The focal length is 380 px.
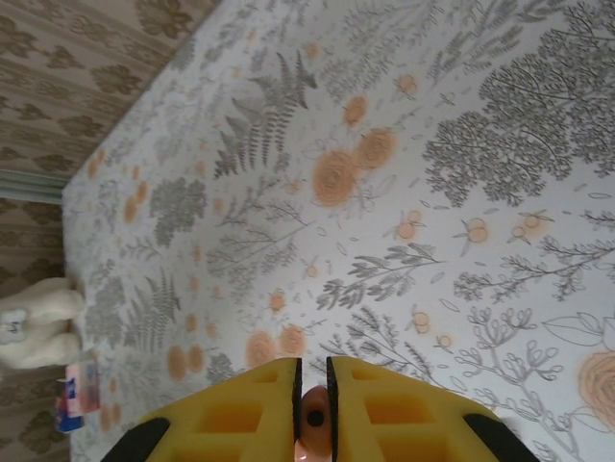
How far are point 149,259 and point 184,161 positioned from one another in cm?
14.1

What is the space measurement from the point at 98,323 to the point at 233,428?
2.005 ft

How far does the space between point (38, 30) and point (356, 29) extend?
16.40 inches

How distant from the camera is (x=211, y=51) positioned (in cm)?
43.8

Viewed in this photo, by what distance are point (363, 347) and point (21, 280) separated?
0.72m

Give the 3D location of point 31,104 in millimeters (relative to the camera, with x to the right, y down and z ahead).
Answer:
(-432, -195, 574)

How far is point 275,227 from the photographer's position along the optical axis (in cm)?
34.5

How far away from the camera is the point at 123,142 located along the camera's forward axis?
57.5 cm

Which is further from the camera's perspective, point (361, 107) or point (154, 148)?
point (154, 148)

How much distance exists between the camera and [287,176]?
1.117ft

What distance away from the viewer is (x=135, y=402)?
1.601ft

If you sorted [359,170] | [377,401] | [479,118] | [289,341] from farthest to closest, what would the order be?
[289,341] > [359,170] > [479,118] > [377,401]

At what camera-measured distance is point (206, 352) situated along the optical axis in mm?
398

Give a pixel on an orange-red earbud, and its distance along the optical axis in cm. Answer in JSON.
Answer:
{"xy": [313, 422], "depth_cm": 8.9}

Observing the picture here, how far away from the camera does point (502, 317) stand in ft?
0.71

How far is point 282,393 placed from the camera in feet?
0.23

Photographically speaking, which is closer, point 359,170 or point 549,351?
point 549,351

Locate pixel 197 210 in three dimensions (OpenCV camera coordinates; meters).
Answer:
(-0.129, -0.023, 0.429)
